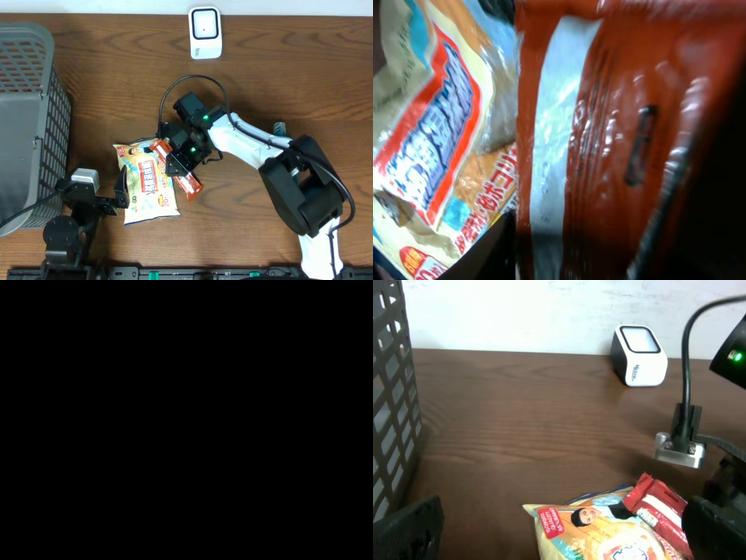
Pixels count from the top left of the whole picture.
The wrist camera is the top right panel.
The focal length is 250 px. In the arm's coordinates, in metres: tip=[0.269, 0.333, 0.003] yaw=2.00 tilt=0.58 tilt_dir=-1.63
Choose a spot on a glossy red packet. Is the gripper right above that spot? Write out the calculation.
Glossy red packet: pixel (624, 140)
Going straight down, the gripper lands at: (558, 231)
Error right in the image ≈ 0.025 m
Error up in the image ≈ 0.038 m
Image right, in the arm's axes = (cos(yaw), sin(yaw)) = (cos(2.00), sin(2.00)) = (-0.416, 0.909)
Image up, in the arm's axes = (-sin(yaw), cos(yaw)) = (-0.909, -0.416)
Move = error right × image right + error up × image up = 0.025 × (-0.416, 0.909) + 0.038 × (-0.909, -0.416) = (-0.045, 0.007) m
New position = tip + move = (0.269, 0.333) + (-0.045, 0.007) = (0.224, 0.340) m
Length of the move = √((-0.045)² + 0.007²) = 0.046 m
Lined up (within 0.02 m)? 0.046 ≥ 0.02, so no
